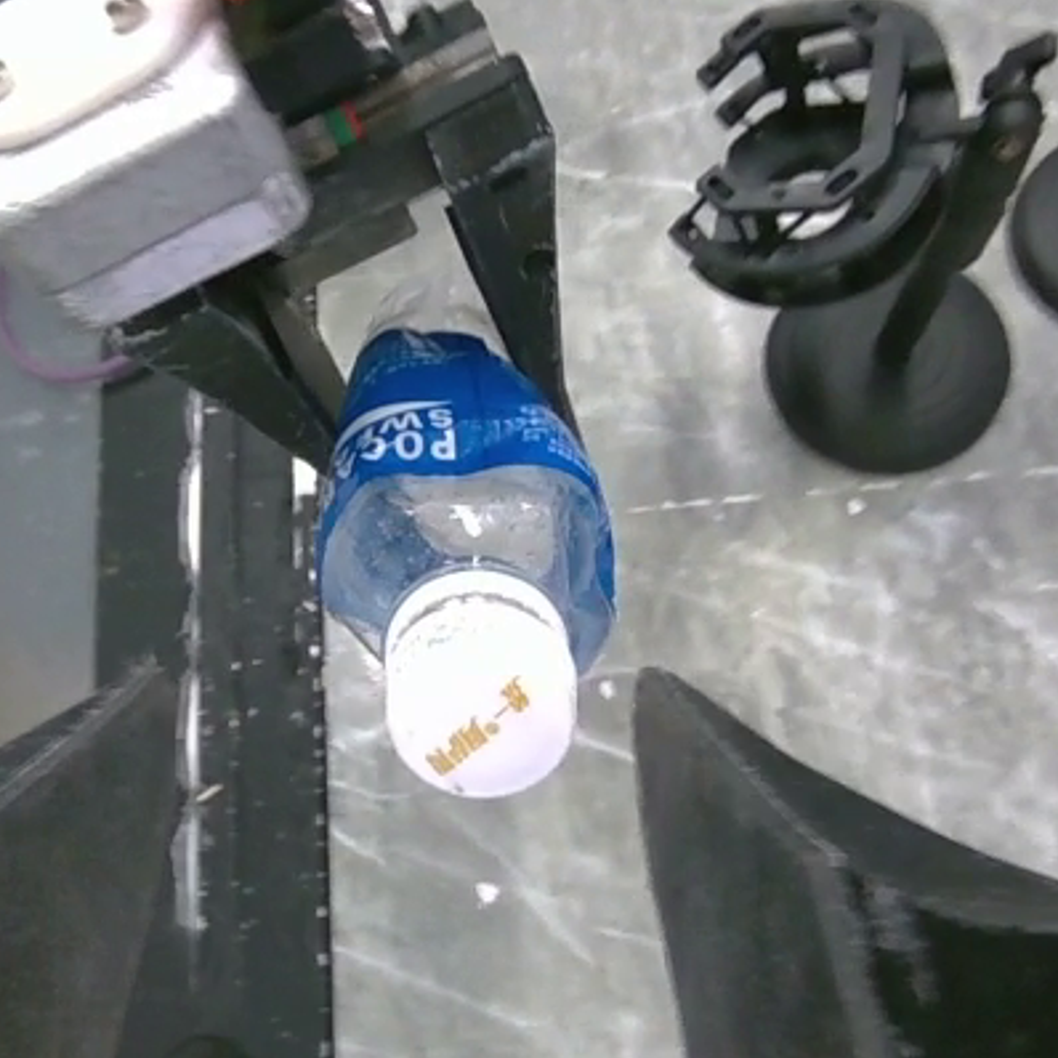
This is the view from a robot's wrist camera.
Prompt: To drag a selection box from the center of the Pocari Sweat bottle at (x=463, y=522) to the center of the white cap at (x=482, y=681) in top-origin pixel coordinates, would the y displacement be positive or negative?
Response: positive

Prompt: If the white cap at (x=482, y=681) were used as a stand-in for the size of the Pocari Sweat bottle at (x=463, y=522), would that overestimate or underestimate the size of the Pocari Sweat bottle at (x=463, y=522)?
Response: underestimate

Prompt: If someone subtracted the length of the white cap at (x=482, y=681) from the length of the Pocari Sweat bottle at (x=463, y=522) and got a positive number, did they make an error?
Response: no

